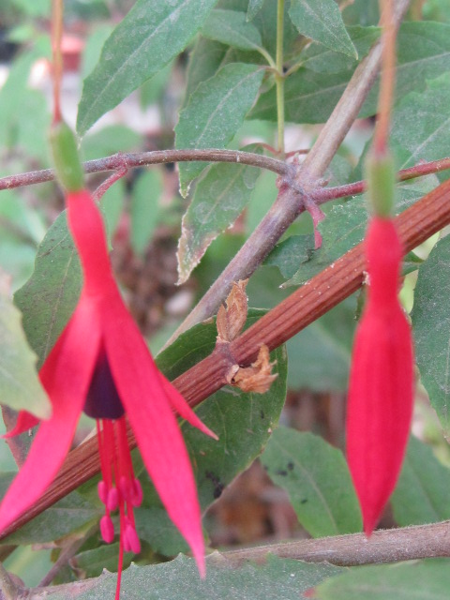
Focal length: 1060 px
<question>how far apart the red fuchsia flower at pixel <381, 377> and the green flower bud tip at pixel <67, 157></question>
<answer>About 4.2 cm apart.</answer>
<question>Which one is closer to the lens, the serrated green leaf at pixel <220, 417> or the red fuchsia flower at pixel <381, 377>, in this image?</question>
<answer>The closer one is the red fuchsia flower.</answer>
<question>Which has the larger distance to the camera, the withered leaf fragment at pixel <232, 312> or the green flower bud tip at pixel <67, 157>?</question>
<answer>The withered leaf fragment is farther.</answer>
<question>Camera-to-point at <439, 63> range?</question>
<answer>Looks like 19.4 cm.</answer>
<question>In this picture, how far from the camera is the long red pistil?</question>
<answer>Roughly 13.6 cm.</answer>
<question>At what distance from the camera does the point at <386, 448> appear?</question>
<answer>11.3 cm from the camera.</answer>
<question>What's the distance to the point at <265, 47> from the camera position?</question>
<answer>Close to 19.2 cm.</answer>
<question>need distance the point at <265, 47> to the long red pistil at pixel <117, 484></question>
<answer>That's roughly 9.1 cm.</answer>
